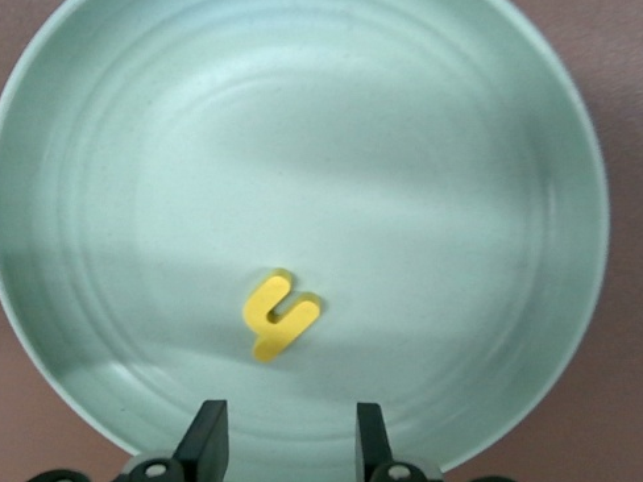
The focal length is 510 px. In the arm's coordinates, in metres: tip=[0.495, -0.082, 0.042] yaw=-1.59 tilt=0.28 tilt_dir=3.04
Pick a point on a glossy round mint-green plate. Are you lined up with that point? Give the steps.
Glossy round mint-green plate: at (326, 106)
Going straight down, the gripper lands at: (299, 366)
Offset right in the image ≈ 0.013 m
Offset up in the image ≈ 0.101 m
Image right, in the arm's axes = (cos(yaw), sin(yaw)) = (cos(-1.59), sin(-1.59)) = (-0.019, -1.000)
Image up, in the arm's axes = (-sin(yaw), cos(yaw)) = (1.000, -0.019)
Move = offset right × image right + offset up × image up = 0.013 × (-0.019, -1.000) + 0.101 × (1.000, -0.019) = (0.101, -0.015) m
New position = tip + move = (0.495, -0.082) + (0.101, -0.015) = (0.596, -0.097) m
Length of the move = √(0.101² + (-0.015)²) = 0.102 m
Lined up (within 0.02 m)? 0.102 ≥ 0.02, so no
